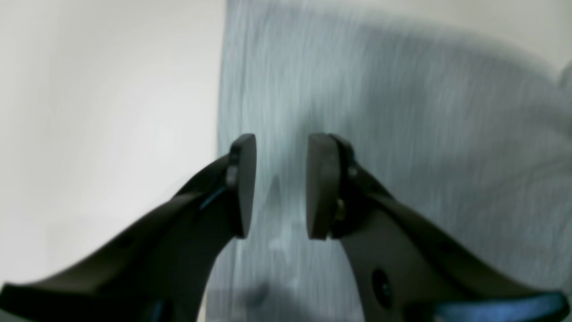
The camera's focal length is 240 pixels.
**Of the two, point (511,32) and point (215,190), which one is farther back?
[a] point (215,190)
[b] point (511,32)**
b

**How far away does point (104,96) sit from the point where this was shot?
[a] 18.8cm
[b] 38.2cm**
a

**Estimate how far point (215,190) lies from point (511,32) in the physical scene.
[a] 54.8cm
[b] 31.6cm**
b

